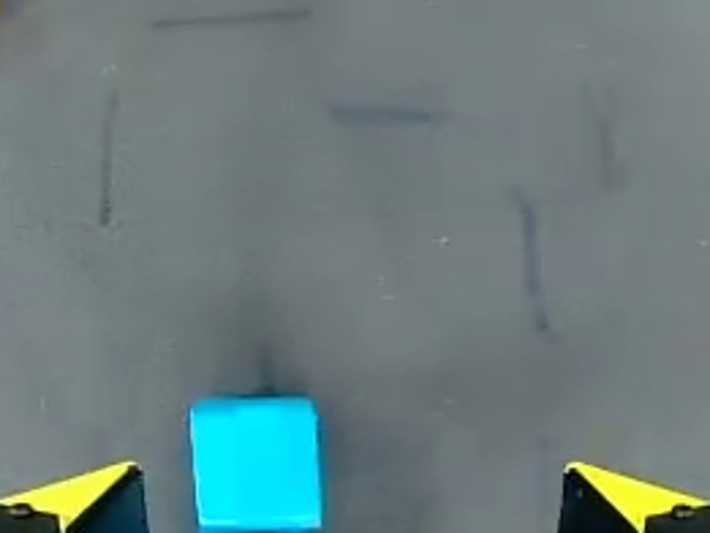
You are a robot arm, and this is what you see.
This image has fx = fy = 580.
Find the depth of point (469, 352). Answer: 16.8 cm from the camera.
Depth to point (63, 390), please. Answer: About 15.5 cm from the camera.
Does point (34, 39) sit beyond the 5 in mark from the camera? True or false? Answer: True
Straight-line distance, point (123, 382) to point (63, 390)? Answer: Just about 2.0 cm.
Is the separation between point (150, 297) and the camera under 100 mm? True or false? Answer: False
